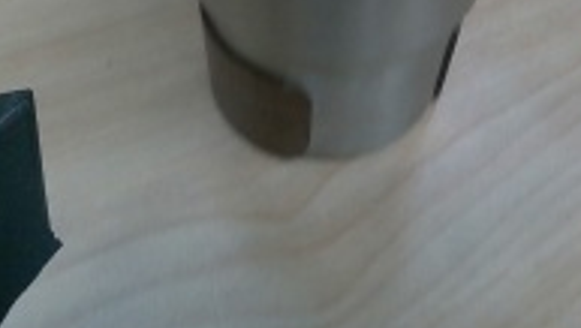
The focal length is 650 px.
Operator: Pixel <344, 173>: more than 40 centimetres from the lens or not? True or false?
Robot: false
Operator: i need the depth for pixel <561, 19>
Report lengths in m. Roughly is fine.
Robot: around 0.21 metres
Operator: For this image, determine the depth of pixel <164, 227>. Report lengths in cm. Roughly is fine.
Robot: around 17 centimetres
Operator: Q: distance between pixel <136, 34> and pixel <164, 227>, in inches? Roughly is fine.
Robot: around 3 inches
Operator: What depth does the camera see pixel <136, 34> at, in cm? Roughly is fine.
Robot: around 20 centimetres
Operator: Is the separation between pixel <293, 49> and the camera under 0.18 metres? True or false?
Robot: true
